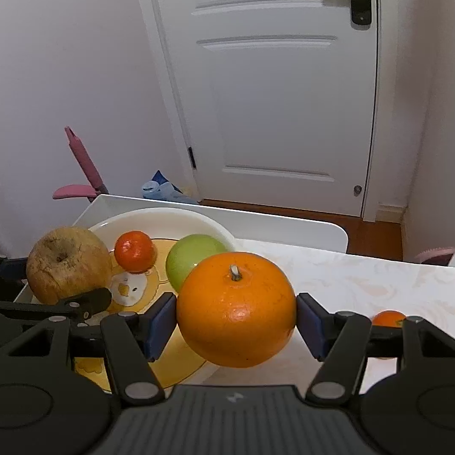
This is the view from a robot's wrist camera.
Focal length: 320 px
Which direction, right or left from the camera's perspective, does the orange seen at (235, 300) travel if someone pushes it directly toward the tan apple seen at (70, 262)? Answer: Left
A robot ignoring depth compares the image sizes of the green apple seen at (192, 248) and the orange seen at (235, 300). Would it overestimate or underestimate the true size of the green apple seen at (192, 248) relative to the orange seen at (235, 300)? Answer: Underestimate
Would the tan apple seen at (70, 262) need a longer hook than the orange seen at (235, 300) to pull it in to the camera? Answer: Yes
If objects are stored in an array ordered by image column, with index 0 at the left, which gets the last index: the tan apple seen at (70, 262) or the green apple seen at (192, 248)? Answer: The green apple
